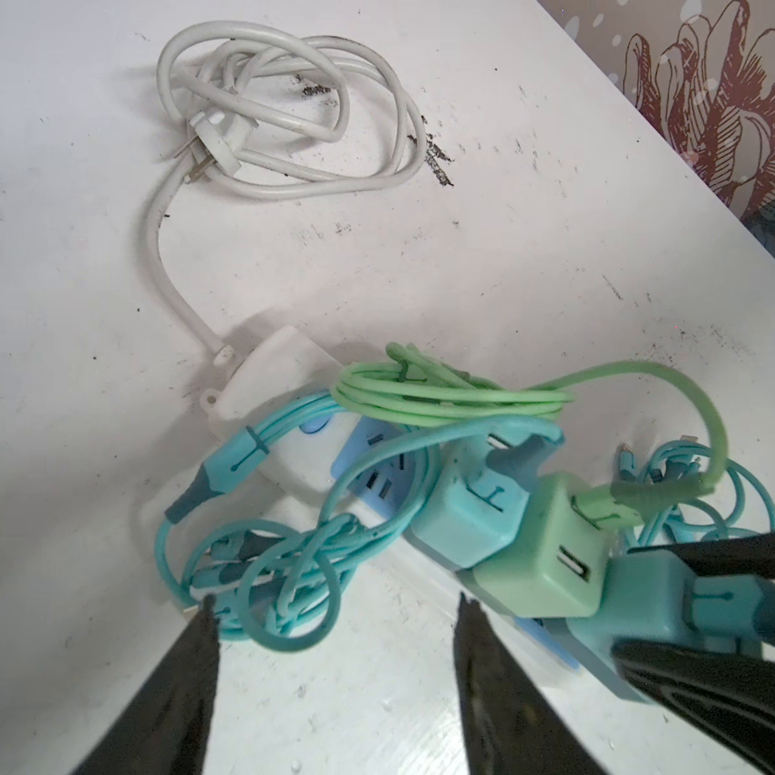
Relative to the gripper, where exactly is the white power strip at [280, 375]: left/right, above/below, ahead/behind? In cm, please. Left by 2.1 cm / up by 0.6 cm / forward by 10.4 cm.
